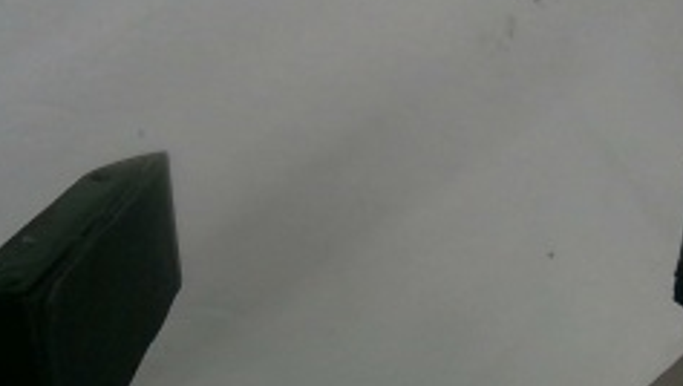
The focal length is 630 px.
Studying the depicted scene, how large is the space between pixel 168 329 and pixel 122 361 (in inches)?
3.50

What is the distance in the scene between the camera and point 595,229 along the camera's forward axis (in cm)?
19.3

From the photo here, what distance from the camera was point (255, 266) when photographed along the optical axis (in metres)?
0.172

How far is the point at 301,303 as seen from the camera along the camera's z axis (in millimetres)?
175

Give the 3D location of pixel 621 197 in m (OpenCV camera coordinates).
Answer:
(0.088, 0.001, 0.194)

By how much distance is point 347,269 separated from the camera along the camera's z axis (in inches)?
6.98

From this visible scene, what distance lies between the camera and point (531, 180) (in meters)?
0.188

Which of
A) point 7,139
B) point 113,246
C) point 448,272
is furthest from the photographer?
point 448,272

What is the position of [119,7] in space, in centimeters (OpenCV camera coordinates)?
(-5.9, -4.9, 16.4)

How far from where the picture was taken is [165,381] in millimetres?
168

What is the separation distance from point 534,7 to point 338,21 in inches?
2.45

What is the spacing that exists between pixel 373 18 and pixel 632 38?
8.6cm

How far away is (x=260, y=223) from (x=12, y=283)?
11.0 centimetres

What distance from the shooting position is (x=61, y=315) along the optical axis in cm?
6.6

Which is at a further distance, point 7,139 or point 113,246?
point 7,139

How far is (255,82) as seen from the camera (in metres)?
0.171

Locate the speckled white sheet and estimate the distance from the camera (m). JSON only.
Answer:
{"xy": [358, 15], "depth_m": 0.177}

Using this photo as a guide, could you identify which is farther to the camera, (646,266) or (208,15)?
(646,266)
